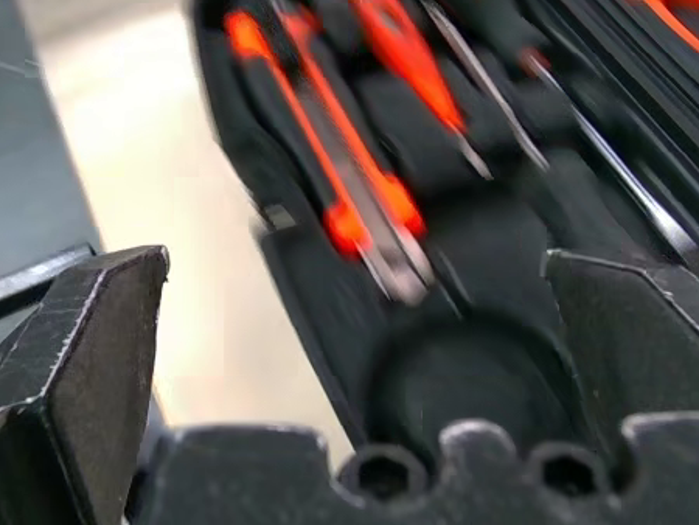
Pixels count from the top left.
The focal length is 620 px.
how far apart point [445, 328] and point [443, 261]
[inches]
0.8 in.
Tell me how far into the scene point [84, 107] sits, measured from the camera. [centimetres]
25.7 cm.
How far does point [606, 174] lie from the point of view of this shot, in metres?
0.207 m.
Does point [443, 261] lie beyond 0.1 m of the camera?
Yes.
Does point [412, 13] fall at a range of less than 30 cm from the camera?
Yes.
